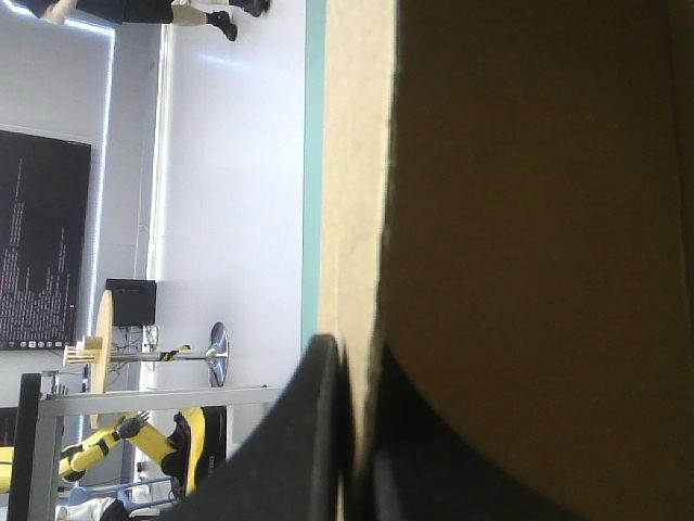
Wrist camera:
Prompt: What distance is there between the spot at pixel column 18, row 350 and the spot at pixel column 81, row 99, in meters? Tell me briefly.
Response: Roughly 2.13 m.

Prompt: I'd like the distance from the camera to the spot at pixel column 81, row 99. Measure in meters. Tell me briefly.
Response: About 4.67 m.

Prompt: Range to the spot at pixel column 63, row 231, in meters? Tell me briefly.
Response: Its depth is about 4.44 m.

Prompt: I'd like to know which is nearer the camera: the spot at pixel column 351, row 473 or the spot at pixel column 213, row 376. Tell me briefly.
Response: I'd say the spot at pixel column 351, row 473.

